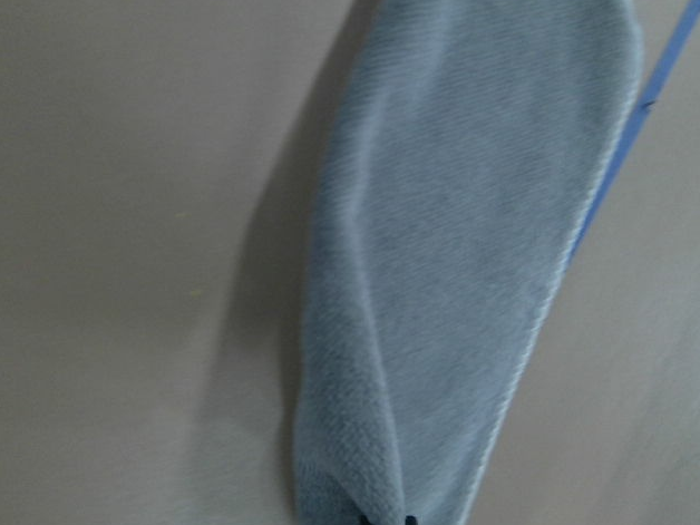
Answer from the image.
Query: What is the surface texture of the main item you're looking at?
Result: Soft and fuzzy
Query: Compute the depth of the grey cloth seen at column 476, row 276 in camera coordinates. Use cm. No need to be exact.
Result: 21
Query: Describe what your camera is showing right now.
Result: A blurry close-up shows a folded blue-grey cloth lying on a plain greyish surface, with a blue strip running along the surface beside it.
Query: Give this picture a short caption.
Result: A folded blue-grey cloth on a plain surface.
